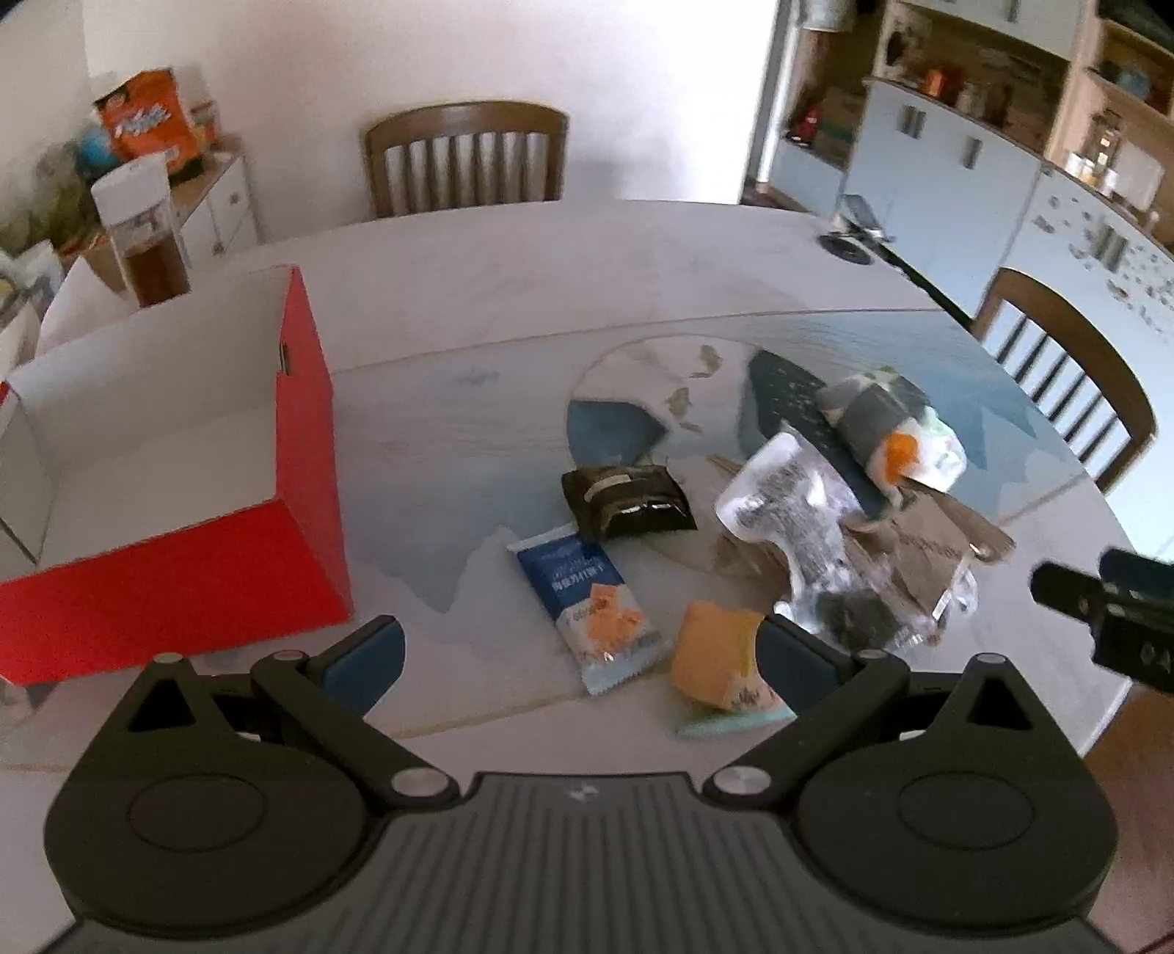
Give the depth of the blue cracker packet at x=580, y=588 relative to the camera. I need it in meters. 0.277 m.
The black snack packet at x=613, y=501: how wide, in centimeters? 4.1 cm.
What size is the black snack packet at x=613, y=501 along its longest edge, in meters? 0.067 m.
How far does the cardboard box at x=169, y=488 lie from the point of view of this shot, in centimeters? 30.2 cm.
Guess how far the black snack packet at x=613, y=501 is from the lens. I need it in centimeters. 30.2 cm.
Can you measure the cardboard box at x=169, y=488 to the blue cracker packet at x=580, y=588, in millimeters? 298 mm.
